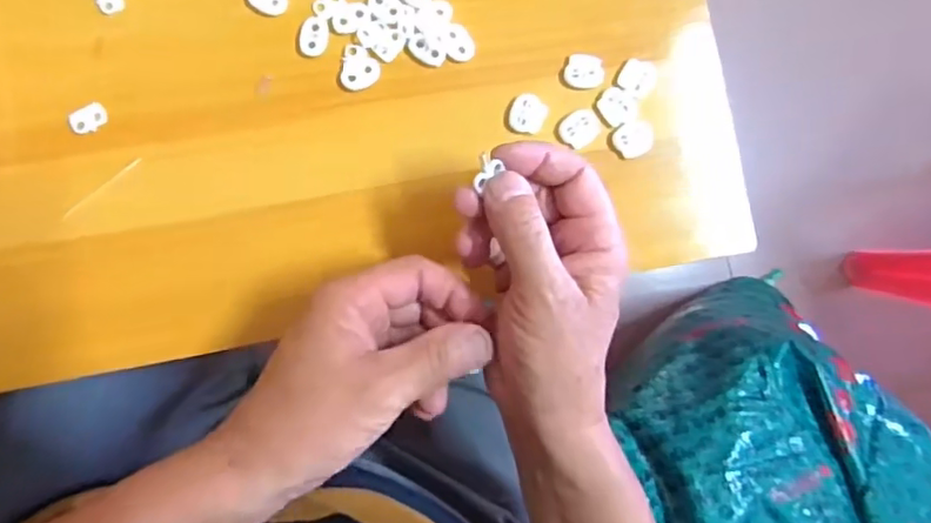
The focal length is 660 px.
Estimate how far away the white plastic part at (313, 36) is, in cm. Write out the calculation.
Opposite edges: (314, 15), (314, 57)
Physical size ≈ 2.4 cm
Size in pixels = 57 - 15 = 42 px
Distance from the camera = focal length × physical size / size in pixels = 660 × 2.4 / 42 = 37.7 cm
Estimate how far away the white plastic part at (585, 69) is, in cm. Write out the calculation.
Opposite edges: (561, 72), (605, 72)
Physical size ≈ 2.6 cm
Size in pixels = 605 - 561 = 44 px
Distance from the camera = focal length × physical size / size in pixels = 660 × 2.6 / 44 = 39.0 cm
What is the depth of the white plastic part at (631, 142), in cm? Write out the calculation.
Opposite edges: (609, 139), (654, 139)
Physical size ≈ 2.7 cm
Size in pixels = 654 - 609 = 45 px
Distance from the camera = focal length × physical size / size in pixels = 660 × 2.7 / 45 = 39.6 cm
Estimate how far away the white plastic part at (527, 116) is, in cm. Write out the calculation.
Opposite edges: (506, 114), (548, 114)
Physical size ≈ 2.4 cm
Size in pixels = 548 - 506 = 42 px
Distance from the camera = focal length × physical size / size in pixels = 660 × 2.4 / 42 = 37.7 cm
